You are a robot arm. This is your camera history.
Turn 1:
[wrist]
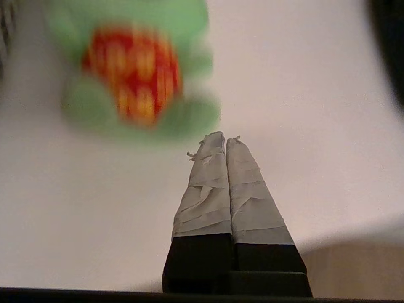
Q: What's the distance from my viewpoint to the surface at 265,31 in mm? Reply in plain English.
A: The camera depth at the surface at 265,31 is 375 mm.
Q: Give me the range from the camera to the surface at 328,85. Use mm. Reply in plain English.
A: The camera's distance to the surface at 328,85 comes out to 391 mm.
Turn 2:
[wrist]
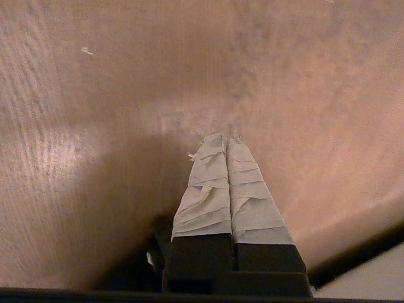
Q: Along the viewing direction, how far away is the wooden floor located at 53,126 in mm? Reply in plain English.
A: The wooden floor located at 53,126 is at a depth of 371 mm.
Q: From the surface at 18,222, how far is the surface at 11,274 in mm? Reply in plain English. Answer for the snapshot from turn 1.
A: The distance separating the surface at 18,222 and the surface at 11,274 is roughly 36 mm.
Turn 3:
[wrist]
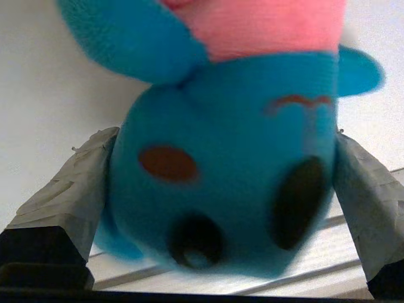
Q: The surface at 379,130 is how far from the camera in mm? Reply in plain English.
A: The camera's distance to the surface at 379,130 comes out to 184 mm.
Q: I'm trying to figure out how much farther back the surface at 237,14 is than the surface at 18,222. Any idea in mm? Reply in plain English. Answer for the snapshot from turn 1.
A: Depth-wise, the surface at 237,14 exceeds the surface at 18,222 by 165 mm.
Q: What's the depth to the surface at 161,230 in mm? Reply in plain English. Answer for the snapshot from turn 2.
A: From the lens, the surface at 161,230 is about 574 mm away.
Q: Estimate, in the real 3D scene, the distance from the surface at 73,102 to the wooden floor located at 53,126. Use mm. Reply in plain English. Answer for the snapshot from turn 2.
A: The surface at 73,102 and the wooden floor located at 53,126 sit about 44 mm from each other.
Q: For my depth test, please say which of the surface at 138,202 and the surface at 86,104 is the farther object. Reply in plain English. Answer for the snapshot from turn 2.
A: Of the two, the surface at 138,202 and the surface at 86,104, the farther is the surface at 138,202.
